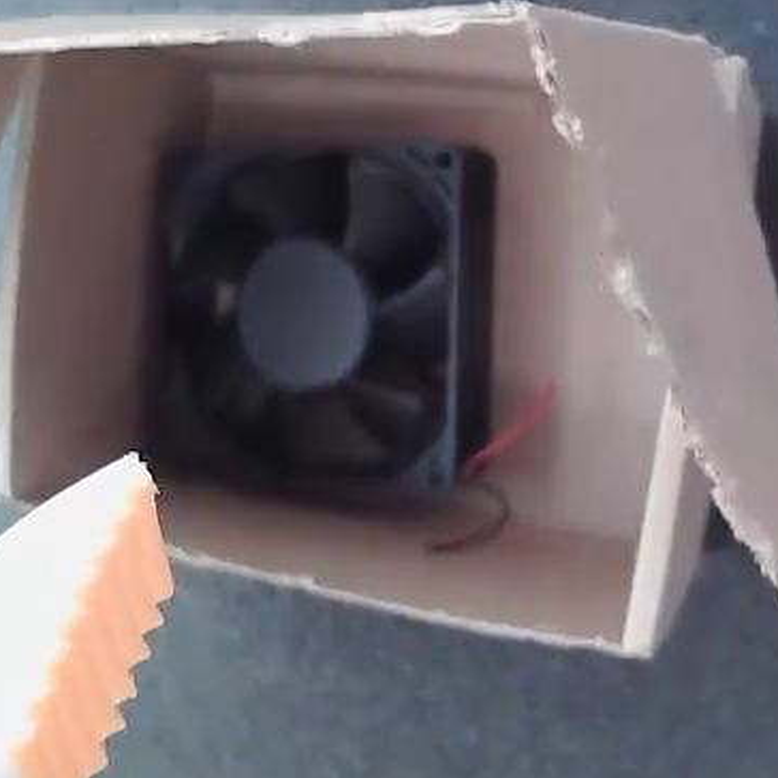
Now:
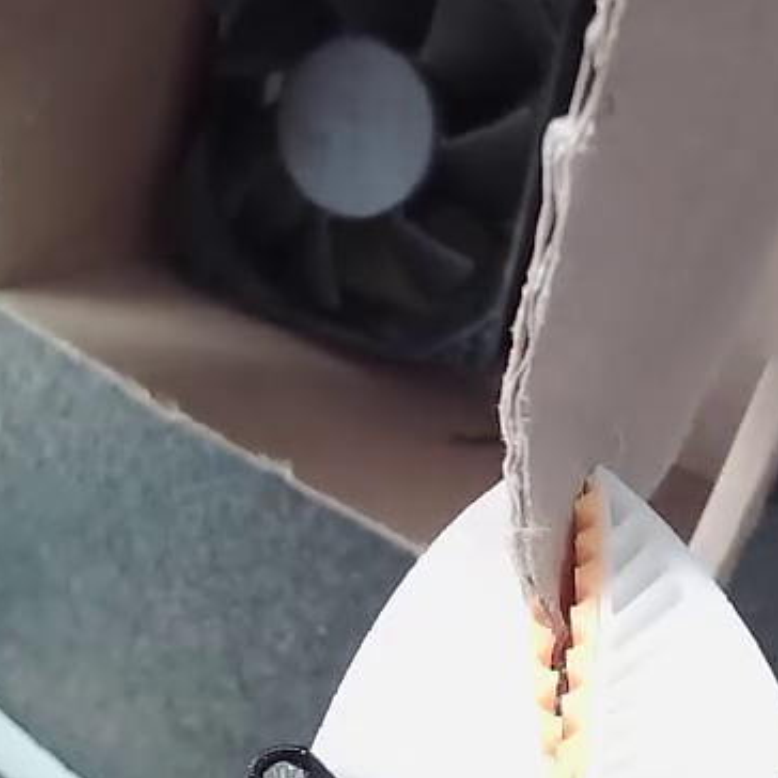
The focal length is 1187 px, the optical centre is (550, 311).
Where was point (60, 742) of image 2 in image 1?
out of view
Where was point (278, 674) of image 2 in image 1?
out of view
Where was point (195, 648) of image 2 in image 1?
out of view
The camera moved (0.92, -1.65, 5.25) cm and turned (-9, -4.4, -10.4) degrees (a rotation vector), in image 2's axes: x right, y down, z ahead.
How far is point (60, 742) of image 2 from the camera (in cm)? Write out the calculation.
Match in image 1: out of view, so can't triangulate
Estimated depth ≈ 37.3 cm
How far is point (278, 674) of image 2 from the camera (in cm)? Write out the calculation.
Match in image 1: out of view, so can't triangulate
Estimated depth ≈ 32.9 cm
